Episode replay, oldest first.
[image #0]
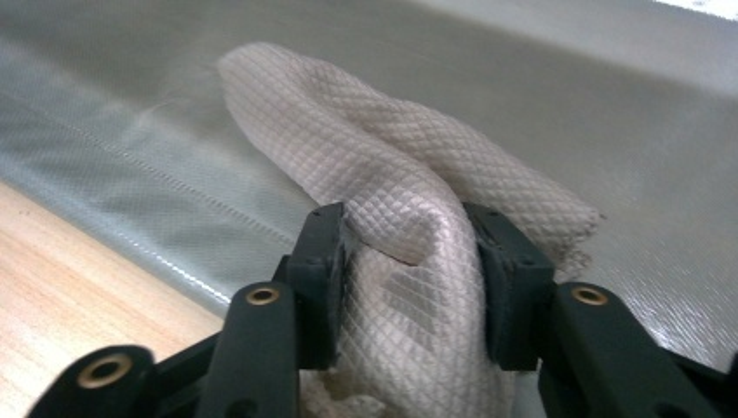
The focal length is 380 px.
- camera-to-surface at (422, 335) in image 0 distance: 0.077 metres.
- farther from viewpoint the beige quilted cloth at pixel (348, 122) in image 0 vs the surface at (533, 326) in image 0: The beige quilted cloth at pixel (348, 122) in image 0.
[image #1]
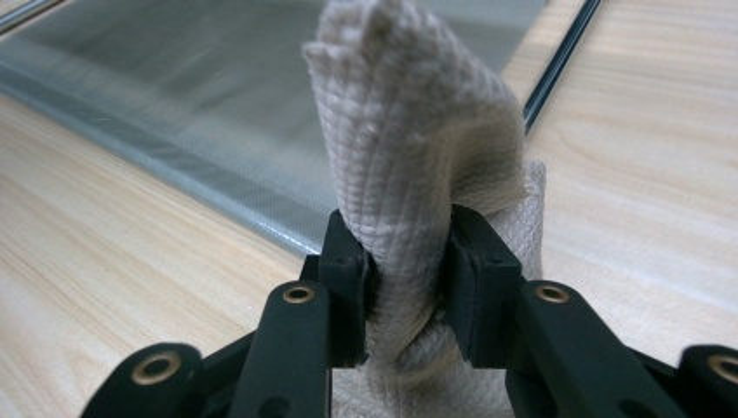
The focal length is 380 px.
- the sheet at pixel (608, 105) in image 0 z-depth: 0.166 metres.
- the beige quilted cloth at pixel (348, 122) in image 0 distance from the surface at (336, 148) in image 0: 0.017 metres.
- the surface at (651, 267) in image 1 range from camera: 0.135 metres.
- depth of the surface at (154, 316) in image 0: 0.112 metres.
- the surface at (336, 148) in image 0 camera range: 0.104 metres.
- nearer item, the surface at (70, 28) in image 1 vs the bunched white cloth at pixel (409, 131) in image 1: The bunched white cloth at pixel (409, 131) in image 1.
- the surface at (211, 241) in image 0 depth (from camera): 0.127 metres.
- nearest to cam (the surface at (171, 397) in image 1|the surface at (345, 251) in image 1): The surface at (171, 397) in image 1.
